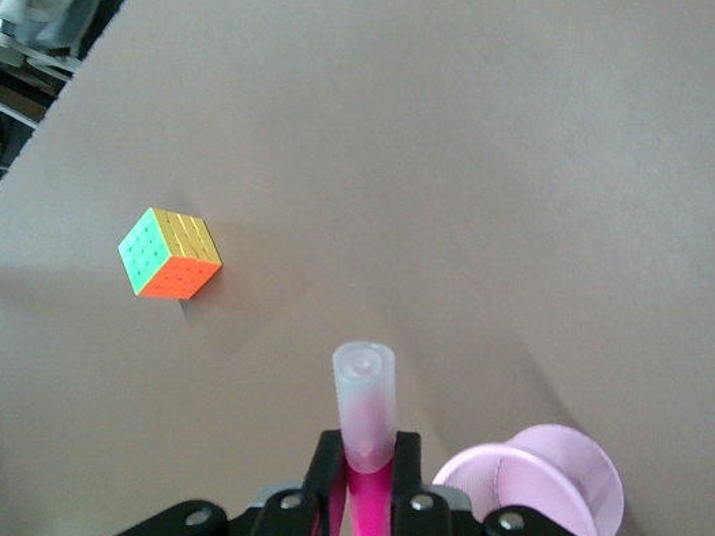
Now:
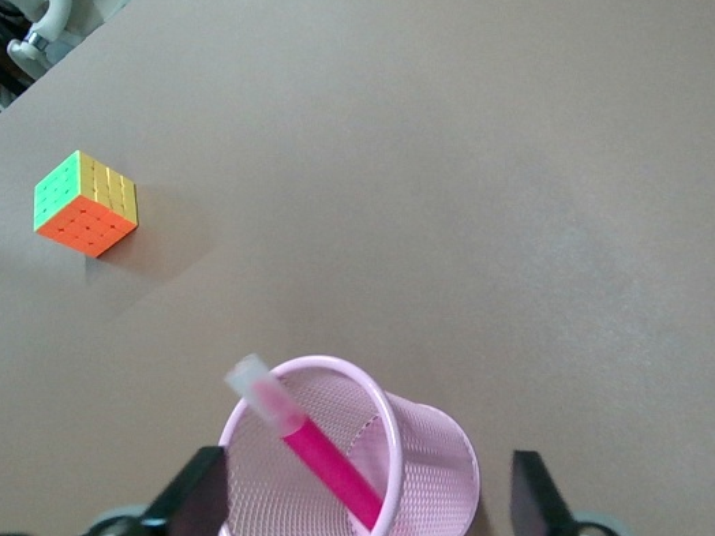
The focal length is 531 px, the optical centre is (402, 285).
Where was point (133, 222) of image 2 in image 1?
[217, 263]
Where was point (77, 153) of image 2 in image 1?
[150, 211]
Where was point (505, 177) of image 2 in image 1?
[598, 203]
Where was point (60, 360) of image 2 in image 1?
[189, 398]
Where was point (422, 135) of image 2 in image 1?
[501, 159]
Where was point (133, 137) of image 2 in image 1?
[184, 168]
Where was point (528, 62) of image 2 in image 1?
[602, 71]
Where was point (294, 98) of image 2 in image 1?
[350, 120]
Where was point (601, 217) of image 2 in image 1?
[703, 241]
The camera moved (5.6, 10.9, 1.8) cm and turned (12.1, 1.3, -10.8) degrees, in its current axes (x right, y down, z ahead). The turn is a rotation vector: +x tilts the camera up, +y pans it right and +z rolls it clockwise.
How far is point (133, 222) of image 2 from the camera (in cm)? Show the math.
Same point in image 1: (217, 263)
Lens distortion: small
Without the rotation = (217, 263) rotated by (-12.1, -1.3, 10.8) degrees = (199, 339)
Parallax in y = 339 − 222 = 117 px
Pixels from centre = 339 − 285 = 54 px
Depth = (focal length × move down − pixels from centre × move ahead) ÷ parallax = (531 × 10.9 − 54 × 1.8) ÷ 117 = (5787.9 − 97.2) ÷ 117 = 5690.7 ÷ 117 = 48.6 cm
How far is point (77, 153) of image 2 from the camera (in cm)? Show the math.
Same point in image 1: (150, 211)
Lens distortion: small
Without the rotation = (150, 211) rotated by (-12.1, -1.3, 10.8) degrees = (147, 276)
Parallax in y = 276 − 153 = 123 px
Pixels from centre = 276 − 285 = -9 px
Depth = (focal length × move down − pixels from centre × move ahead) ÷ parallax = (531 × 10.9 − (-9) × 1.8) ÷ 123 = (5787.9 − (-16.2)) ÷ 123 = 5804.1 ÷ 123 = 47.2 cm
